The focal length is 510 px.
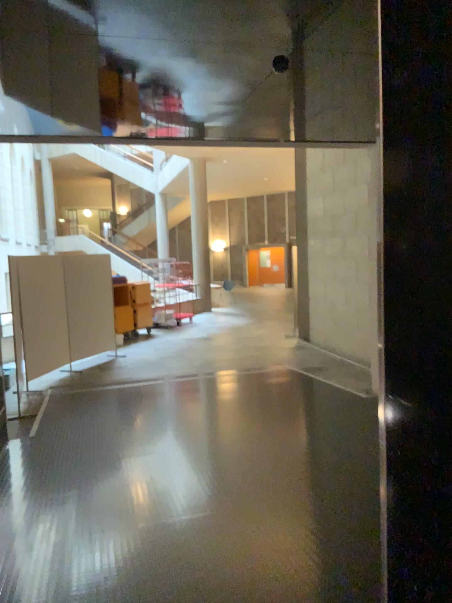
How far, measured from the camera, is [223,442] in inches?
161

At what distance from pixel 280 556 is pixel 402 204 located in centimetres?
207

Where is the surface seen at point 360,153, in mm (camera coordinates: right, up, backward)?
(305, 335, -1155)

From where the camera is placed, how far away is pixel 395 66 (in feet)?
3.34

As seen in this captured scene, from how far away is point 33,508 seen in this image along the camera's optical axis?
3.14 metres

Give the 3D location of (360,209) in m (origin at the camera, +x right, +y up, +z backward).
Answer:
(0.31, 0.21, -1.19)

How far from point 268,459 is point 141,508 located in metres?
1.11

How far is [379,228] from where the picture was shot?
3.63 ft

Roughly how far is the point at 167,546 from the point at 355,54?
2.45m

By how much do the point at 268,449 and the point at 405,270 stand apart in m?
3.20

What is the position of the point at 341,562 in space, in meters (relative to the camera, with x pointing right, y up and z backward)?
(0.54, -1.25, -2.40)

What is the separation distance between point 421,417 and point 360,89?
0.72 metres

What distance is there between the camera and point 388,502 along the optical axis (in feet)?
3.72

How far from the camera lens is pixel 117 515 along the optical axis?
3.00m

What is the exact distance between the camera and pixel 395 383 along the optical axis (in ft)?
3.48

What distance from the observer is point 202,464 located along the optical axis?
3760 millimetres

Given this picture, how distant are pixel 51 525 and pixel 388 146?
111 inches

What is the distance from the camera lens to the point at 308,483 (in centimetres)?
335
